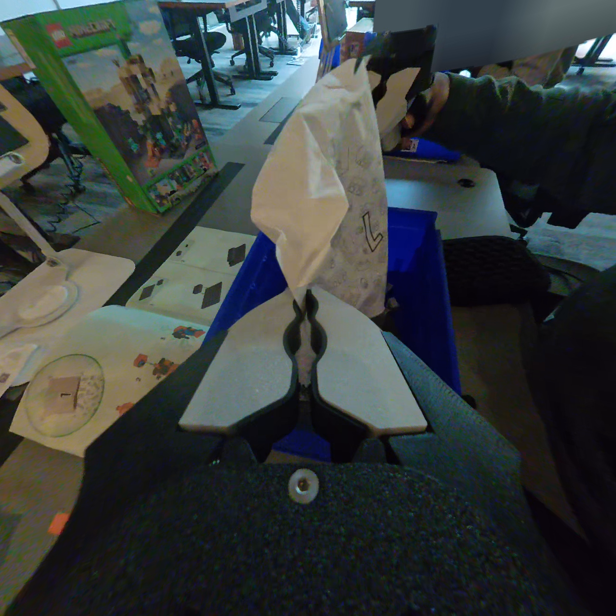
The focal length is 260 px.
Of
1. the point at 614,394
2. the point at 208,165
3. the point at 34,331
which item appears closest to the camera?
the point at 614,394

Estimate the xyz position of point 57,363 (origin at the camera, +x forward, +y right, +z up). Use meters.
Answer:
(0.288, -0.279, -0.061)

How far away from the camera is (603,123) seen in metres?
0.299

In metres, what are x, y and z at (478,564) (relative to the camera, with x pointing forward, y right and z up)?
(0.040, 0.027, -0.040)

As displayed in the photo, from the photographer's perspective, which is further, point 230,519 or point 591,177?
point 591,177

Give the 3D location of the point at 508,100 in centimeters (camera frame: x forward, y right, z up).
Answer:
(31.3, 24.2, 25.1)

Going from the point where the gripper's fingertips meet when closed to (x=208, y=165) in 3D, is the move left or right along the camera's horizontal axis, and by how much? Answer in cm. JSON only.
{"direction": "left", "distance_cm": 22.0}

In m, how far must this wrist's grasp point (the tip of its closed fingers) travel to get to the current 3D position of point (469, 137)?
0.363

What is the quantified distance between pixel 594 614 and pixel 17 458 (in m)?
0.525

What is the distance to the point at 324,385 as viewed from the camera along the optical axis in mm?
74

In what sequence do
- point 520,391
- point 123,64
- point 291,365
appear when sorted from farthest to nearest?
point 123,64 > point 520,391 > point 291,365

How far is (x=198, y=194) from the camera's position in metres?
0.561

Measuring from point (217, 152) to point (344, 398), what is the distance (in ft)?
2.573

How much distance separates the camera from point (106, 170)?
1.561 feet

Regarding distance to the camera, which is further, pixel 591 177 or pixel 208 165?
pixel 208 165

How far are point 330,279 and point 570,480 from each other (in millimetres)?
305

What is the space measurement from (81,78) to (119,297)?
305 millimetres

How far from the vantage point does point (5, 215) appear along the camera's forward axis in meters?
1.728

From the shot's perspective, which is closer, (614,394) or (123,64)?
(614,394)

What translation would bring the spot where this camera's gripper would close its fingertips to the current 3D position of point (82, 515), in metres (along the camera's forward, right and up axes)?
(-0.096, -0.041, -0.047)

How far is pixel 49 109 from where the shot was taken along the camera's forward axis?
5.355 feet

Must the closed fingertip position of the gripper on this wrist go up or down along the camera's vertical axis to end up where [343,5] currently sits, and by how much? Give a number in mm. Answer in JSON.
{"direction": "up", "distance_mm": 1072}

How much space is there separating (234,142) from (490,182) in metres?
0.706

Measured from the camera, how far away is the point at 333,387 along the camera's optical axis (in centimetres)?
7.4

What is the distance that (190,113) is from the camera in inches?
19.97

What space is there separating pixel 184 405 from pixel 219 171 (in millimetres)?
676

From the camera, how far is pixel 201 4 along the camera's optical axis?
85.78 inches
